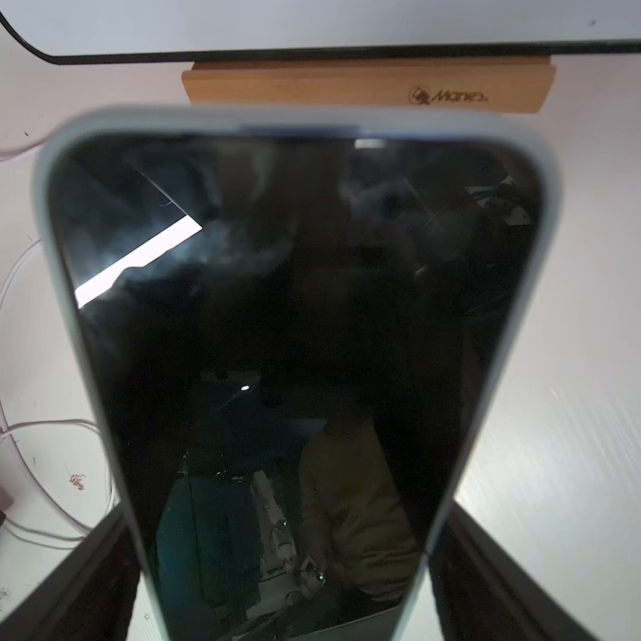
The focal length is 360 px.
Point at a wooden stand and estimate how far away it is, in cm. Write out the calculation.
Pixel: (367, 83)
Endpoints: (185, 91), (552, 84)
Span in the image = sqrt((552 - 185)^2 + (91 - 84)^2) = 367 px
True span ≈ 19.1 cm
Depth = focal length * true span / span in the image = 360 * 19.1 / 367 = 18.7 cm
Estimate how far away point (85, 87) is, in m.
0.306
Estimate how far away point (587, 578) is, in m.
0.209
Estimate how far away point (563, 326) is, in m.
0.211
